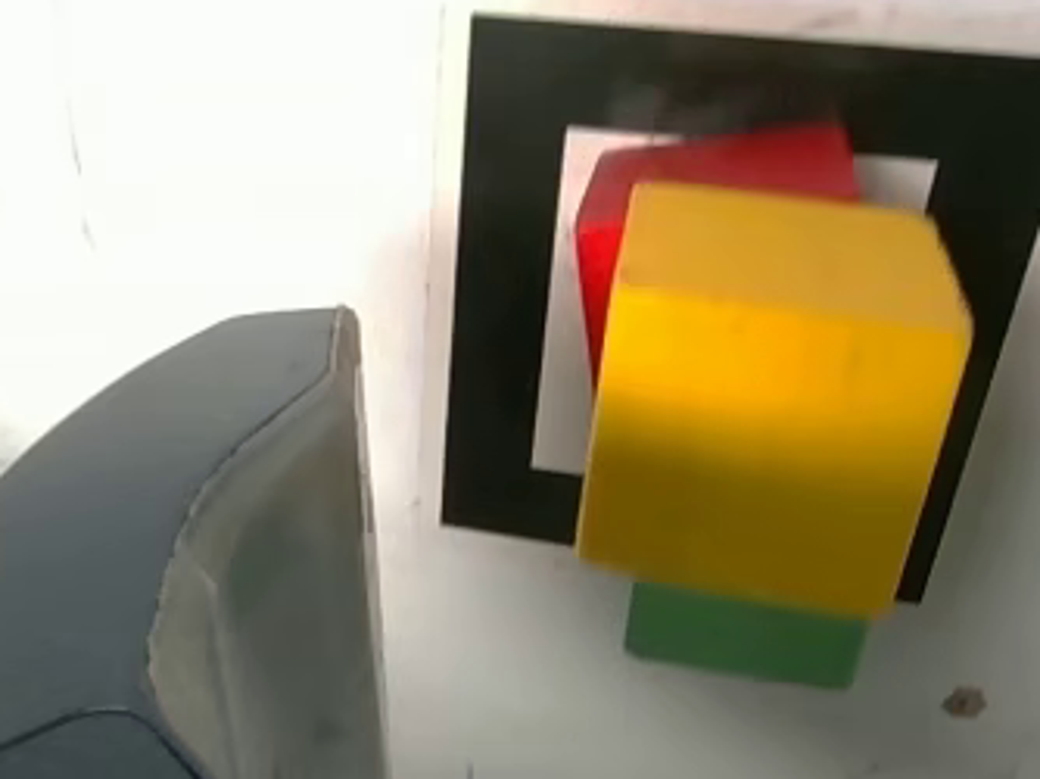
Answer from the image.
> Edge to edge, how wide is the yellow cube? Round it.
4 cm
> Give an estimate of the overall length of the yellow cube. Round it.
5 cm
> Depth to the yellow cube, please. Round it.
14 cm
